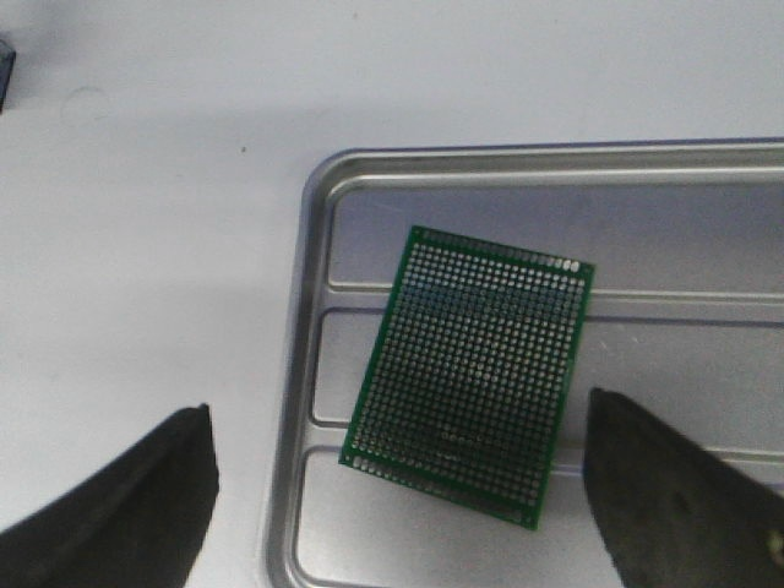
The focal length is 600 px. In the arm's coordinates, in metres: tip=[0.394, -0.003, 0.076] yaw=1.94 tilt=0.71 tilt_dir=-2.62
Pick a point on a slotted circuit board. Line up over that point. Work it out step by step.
Slotted circuit board: pixel (456, 419)
Spot straight below the gripper: (433, 463)
Gap right in the image ≈ 0.007 m
Gap up in the image ≈ 0.012 m
Image right, in the arm's axes = (cos(yaw), sin(yaw)) = (cos(1.94), sin(1.94)) = (-0.361, 0.933)
Image up, in the arm's axes = (-sin(yaw), cos(yaw)) = (-0.933, -0.361)
Move = gap right × image right + gap up × image up = 0.007 × (-0.361, 0.933) + 0.012 × (-0.933, -0.361) = (-0.014, 0.002) m
Goal = tip + move = (0.394, -0.003) + (-0.014, 0.002) = (0.380, -0.001) m
Length of the move = √((-0.014)² + 0.002²) = 0.014 m
Lined up already (within 0.02 m)? 0.014 < 0.02, so yes
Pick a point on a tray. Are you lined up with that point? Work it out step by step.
Tray: pixel (676, 221)
Spot straight below the gripper: (433, 463)
Gap right in the image ≈ 0.081 m
Gap up in the image ≈ 0.073 m
Image right, in the arm's axes = (cos(yaw), sin(yaw)) = (cos(1.94), sin(1.94)) = (-0.361, 0.933)
Image up, in the arm's axes = (-sin(yaw), cos(yaw)) = (-0.933, -0.361)
Move = gap right × image right + gap up × image up = 0.081 × (-0.361, 0.933) + 0.073 × (-0.933, -0.361) = (-0.097, 0.049) m
Goal = tip + move = (0.394, -0.003) + (-0.097, 0.049) = (0.297, 0.046) m
Length of the move = √((-0.097)² + 0.049²) = 0.109 m
Lined up (within 0.02 m)? 0.109 ≥ 0.02, so no
